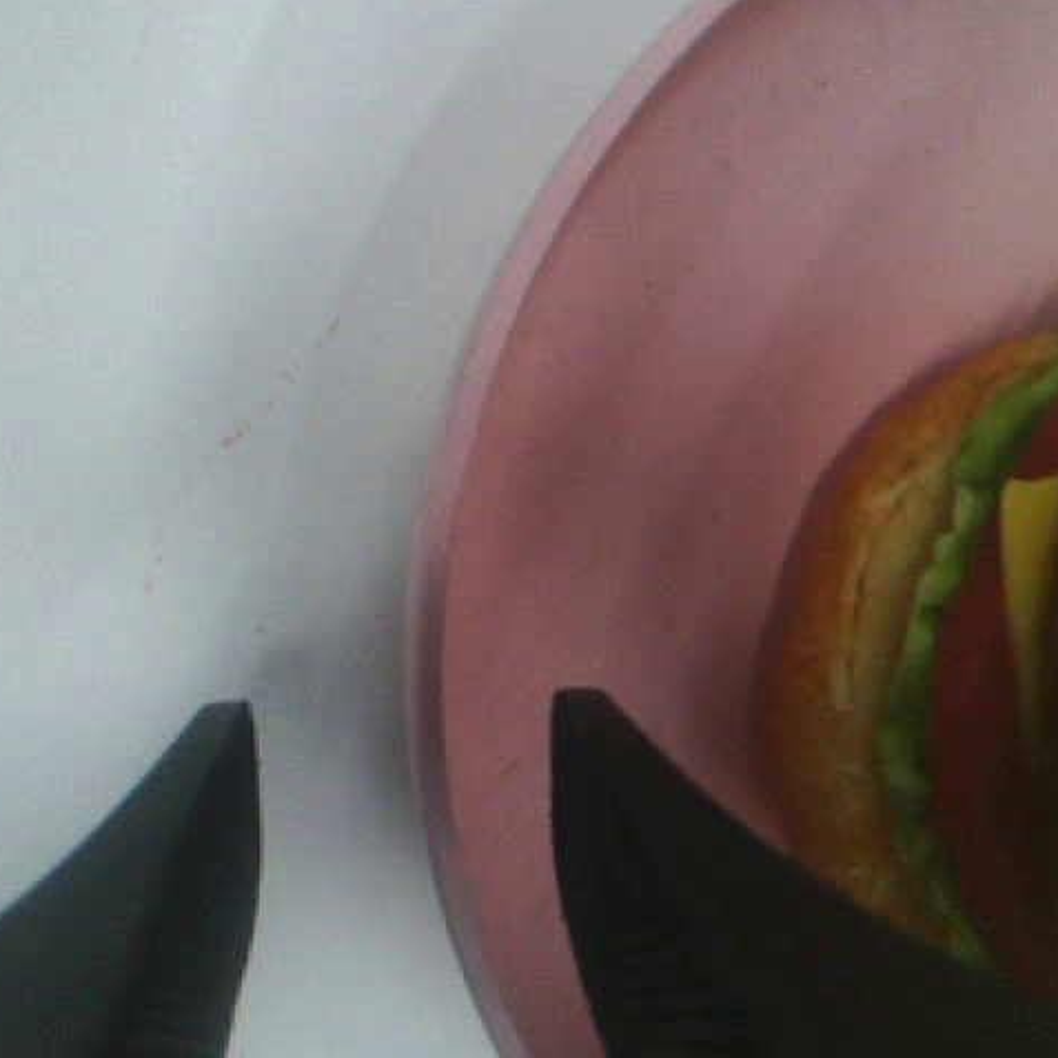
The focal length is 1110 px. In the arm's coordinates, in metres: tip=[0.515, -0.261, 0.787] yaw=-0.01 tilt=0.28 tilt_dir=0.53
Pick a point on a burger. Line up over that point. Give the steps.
Burger: at (932, 670)
Where the gripper would land: (326, 652)
Error right in the picture ≈ 0.066 m
Error up in the picture ≈ 0.007 m
Picture right, in the arm's axes = (cos(yaw), sin(yaw)) = (cos(-0.01), sin(-0.01)) = (1.000, -0.010)
Picture up, in the arm's axes = (-sin(yaw), cos(yaw)) = (0.010, 1.000)
Move = error right × picture right + error up × picture up = 0.066 × (1.000, -0.010) + 0.007 × (0.010, 1.000) = (0.066, 0.006) m
Goal = tip + move = (0.515, -0.261) + (0.066, 0.006) = (0.581, -0.255) m
Length of the move = √(0.066² + 0.006²) = 0.066 m
Lined up already (within 0.02 m)? 0.066 ≥ 0.02, so no
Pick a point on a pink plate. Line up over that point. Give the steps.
Pink plate: at (839, 191)
Where the gripper would land: (326, 652)
Error right in the picture ≈ 0.072 m
Error up in the picture ≈ 0.064 m
Picture right, in the arm's axes = (cos(yaw), sin(yaw)) = (cos(-0.01), sin(-0.01)) = (1.000, -0.010)
Picture up, in the arm's axes = (-sin(yaw), cos(yaw)) = (0.010, 1.000)
Move = error right × picture right + error up × picture up = 0.072 × (1.000, -0.010) + 0.064 × (0.010, 1.000) = (0.073, 0.063) m
Goal = tip + move = (0.515, -0.261) + (0.073, 0.063) = (0.588, -0.198) m
Length of the move = √(0.073² + 0.063²) = 0.096 m
Lined up already (within 0.02 m)? 0.096 ≥ 0.02, so no
